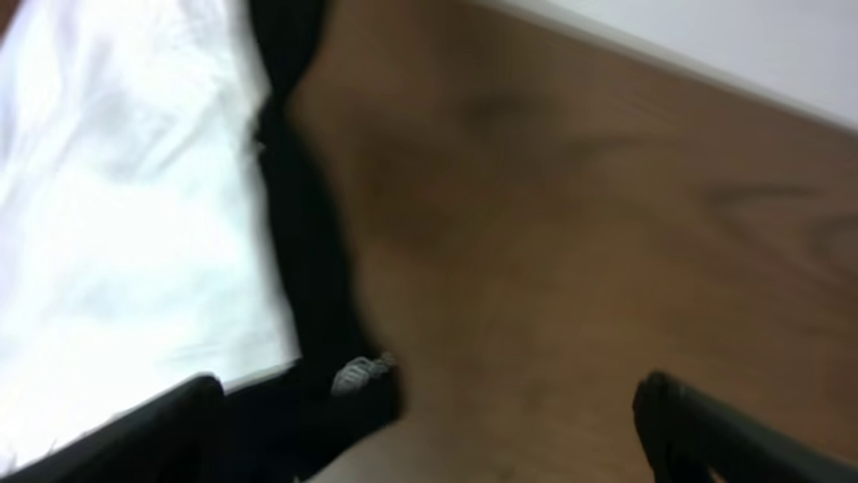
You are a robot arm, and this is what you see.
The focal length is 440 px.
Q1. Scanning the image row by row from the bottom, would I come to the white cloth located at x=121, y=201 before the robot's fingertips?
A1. No

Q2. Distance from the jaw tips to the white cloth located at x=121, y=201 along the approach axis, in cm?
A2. Roughly 16 centimeters

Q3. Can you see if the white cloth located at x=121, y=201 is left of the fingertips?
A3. Yes

